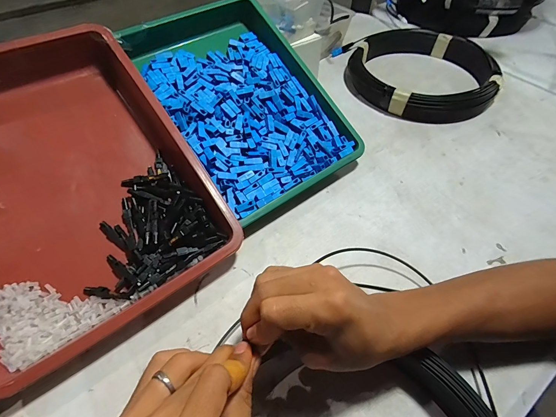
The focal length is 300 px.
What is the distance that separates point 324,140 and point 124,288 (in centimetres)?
33.0

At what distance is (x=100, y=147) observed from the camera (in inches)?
15.25

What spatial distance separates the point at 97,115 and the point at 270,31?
0.284 metres

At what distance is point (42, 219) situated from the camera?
34.0 centimetres

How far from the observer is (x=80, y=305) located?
1.046 feet

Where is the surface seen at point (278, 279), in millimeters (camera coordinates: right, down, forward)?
(0, 53, 226)

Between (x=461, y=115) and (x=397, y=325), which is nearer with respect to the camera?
(x=397, y=325)

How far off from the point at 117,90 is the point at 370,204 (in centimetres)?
38.3

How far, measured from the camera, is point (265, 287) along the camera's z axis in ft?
0.729

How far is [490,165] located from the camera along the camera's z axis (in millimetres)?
454

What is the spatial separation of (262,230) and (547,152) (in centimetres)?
45.3

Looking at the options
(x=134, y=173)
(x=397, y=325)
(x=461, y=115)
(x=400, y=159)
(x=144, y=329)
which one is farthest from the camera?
(x=461, y=115)

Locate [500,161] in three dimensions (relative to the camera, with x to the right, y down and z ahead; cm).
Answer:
(33.4, -7.1, 45.7)

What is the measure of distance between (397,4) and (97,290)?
945mm

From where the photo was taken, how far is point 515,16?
2.264 feet

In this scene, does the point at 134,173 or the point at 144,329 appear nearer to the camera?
the point at 144,329

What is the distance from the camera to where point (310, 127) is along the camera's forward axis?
0.451 m

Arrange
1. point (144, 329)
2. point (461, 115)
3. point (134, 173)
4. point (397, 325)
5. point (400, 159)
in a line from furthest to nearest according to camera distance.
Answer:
1. point (461, 115)
2. point (400, 159)
3. point (134, 173)
4. point (144, 329)
5. point (397, 325)

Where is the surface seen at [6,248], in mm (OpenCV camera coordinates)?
(-292, 43, 321)

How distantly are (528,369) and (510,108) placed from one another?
0.451 meters

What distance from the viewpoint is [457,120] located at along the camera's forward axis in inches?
20.65

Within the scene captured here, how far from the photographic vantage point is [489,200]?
409 mm

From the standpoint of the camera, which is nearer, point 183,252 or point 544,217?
point 183,252
